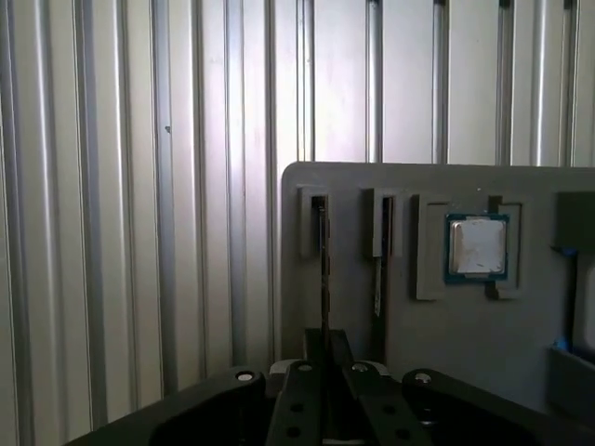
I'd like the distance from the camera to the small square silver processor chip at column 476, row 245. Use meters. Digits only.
0.196
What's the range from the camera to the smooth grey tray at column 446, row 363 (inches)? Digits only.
8.3
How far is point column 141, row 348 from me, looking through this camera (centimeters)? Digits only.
20.6
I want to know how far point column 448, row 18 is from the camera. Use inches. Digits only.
8.2
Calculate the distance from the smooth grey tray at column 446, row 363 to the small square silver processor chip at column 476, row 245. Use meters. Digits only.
0.071
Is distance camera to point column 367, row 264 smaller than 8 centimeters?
no
